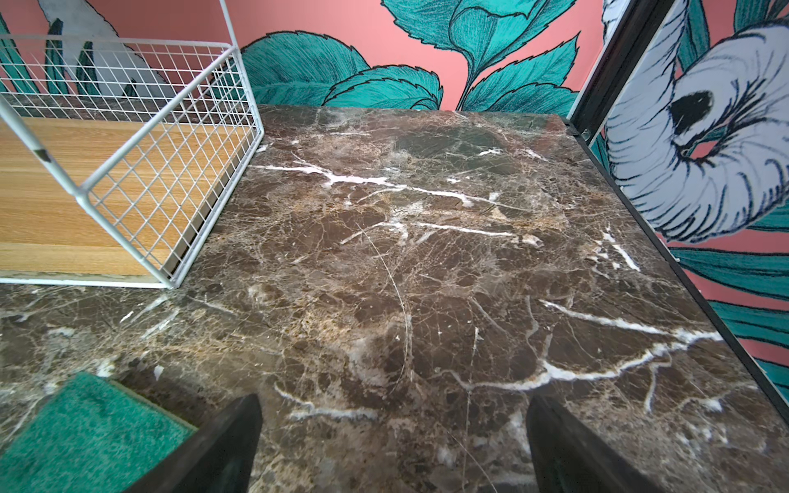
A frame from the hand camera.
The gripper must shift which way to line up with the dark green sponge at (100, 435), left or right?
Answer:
left
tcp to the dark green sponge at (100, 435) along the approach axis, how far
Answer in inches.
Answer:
0.7 in
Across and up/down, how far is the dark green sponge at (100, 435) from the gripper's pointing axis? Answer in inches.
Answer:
5.2 in to the left, then 1.4 in down
